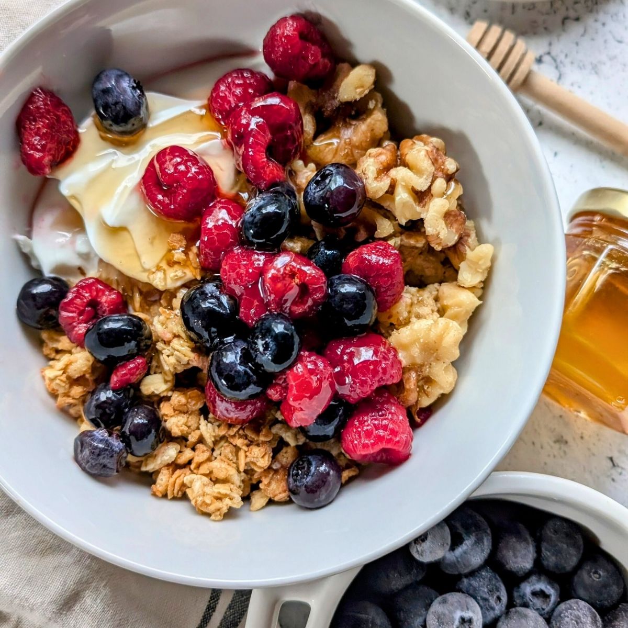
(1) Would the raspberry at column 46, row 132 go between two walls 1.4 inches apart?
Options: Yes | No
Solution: Yes
